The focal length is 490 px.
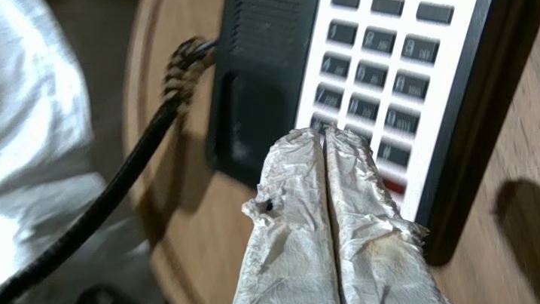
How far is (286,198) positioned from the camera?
3.80 inches

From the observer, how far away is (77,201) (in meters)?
0.578

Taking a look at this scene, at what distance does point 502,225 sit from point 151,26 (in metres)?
0.295

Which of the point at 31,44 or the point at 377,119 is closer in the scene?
the point at 377,119

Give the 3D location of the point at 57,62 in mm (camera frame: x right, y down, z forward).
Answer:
(-216, -91, 497)

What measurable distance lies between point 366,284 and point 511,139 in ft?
0.518

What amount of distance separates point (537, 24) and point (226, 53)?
152 mm

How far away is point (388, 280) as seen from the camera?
0.263 feet

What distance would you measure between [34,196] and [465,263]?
49.8 cm

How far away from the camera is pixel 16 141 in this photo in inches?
20.57

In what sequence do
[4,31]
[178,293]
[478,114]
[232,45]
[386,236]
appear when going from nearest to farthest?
[386,236] < [478,114] < [232,45] < [178,293] < [4,31]

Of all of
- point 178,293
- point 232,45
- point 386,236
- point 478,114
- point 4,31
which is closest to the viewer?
point 386,236

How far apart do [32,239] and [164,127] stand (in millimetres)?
342

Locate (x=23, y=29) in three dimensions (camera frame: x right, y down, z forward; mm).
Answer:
(-241, -120, 480)

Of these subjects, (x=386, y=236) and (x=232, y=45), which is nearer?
(x=386, y=236)

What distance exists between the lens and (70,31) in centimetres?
52.2

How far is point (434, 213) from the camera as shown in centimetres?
19.9

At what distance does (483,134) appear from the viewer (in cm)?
21.5

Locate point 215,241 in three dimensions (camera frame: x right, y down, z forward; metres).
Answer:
(-0.038, 0.062, 0.333)

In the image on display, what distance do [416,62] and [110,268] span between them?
1.743 feet

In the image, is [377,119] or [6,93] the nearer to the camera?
[377,119]

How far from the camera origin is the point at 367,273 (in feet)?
0.268

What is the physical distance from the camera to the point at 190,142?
1.139ft
